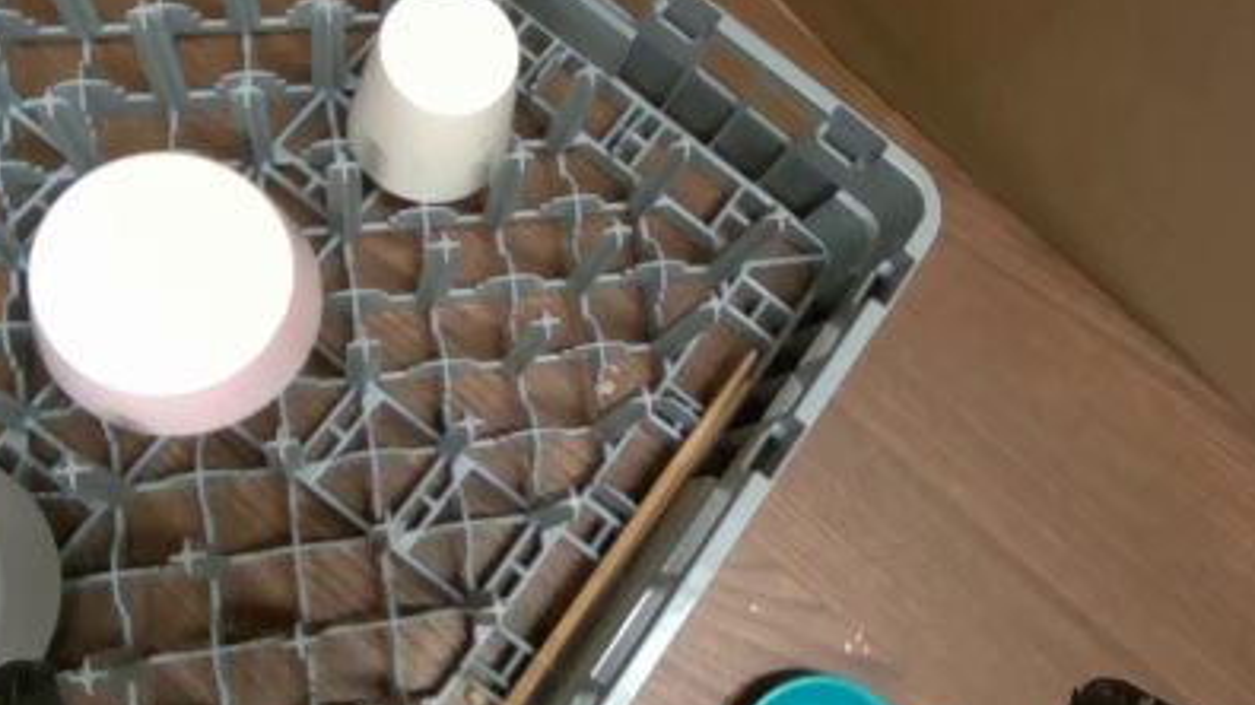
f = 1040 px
At a 5 centimeters opening, is the pink cup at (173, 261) narrow enough for the gripper fingers?
(A) Yes
(B) No
B
The camera is staying still. Which way should the pink cup move so it's centred from side to side in the photo?
(A) right
(B) left
A
